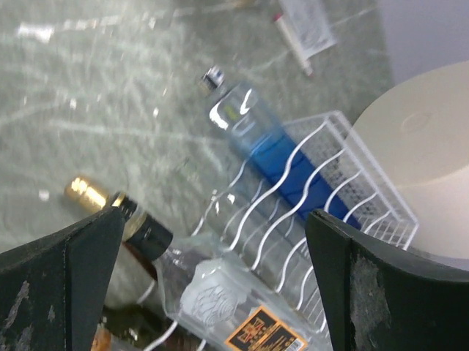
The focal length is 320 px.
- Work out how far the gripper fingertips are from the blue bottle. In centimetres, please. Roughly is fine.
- The separation between the fingertips and the blue bottle measures 25cm.
